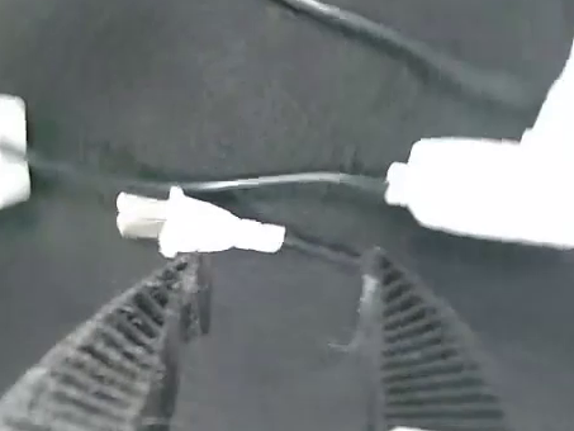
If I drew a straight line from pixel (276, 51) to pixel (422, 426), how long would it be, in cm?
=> 12.9 centimetres
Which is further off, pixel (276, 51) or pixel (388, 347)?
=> Pixel (276, 51)
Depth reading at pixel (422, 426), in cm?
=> 8.5 centimetres
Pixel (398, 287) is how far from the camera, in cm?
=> 11.7 centimetres
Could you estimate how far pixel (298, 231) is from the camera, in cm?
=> 19.3 centimetres
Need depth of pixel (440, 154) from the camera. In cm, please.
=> 17.1 centimetres
